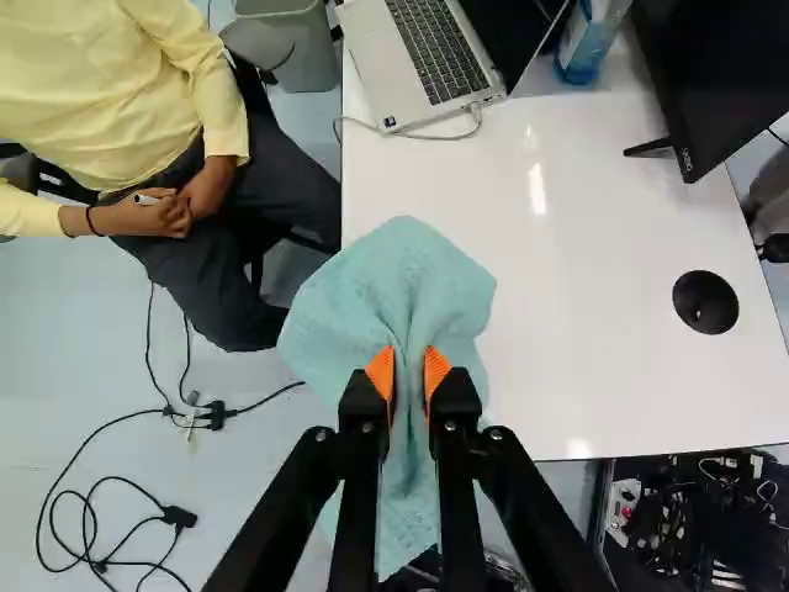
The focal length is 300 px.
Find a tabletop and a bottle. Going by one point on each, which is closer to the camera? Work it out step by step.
Tabletop: at (592, 358), depth ≈ 38.0 cm
Bottle: at (586, 47), depth ≈ 43.6 cm
Comparison: 38.0 < 43.6
Closer to the camera: tabletop
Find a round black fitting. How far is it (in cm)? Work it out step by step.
Pixel: (705, 302)
Edge pixels: (673, 302), (737, 302)
Apparent span = 737 - 673 = 64 px
Actual span ≈ 8.8 cm
Depth = focal length × actual span / apparent span = 300 × 8.8 / 64 = 41.2 cm
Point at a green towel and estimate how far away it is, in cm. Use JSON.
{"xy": [413, 278], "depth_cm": 19.4}
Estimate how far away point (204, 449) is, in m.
1.15
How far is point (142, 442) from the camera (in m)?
1.17
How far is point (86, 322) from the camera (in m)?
1.31
